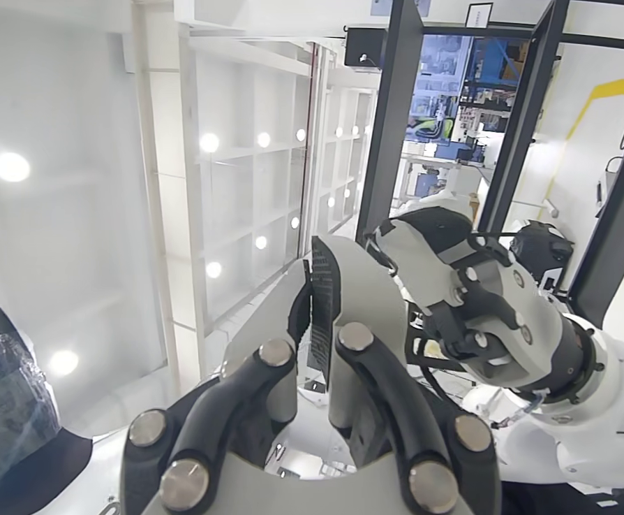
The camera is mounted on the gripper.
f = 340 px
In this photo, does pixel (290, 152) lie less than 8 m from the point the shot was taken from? Yes.
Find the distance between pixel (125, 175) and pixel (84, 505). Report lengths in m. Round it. About 3.17 m.
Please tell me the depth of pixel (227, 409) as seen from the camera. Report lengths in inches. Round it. About 3 in.
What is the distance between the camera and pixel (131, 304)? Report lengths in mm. About 3296 mm.
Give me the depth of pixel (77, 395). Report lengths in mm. About 3001 mm.
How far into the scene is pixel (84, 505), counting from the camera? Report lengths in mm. About 310 mm.
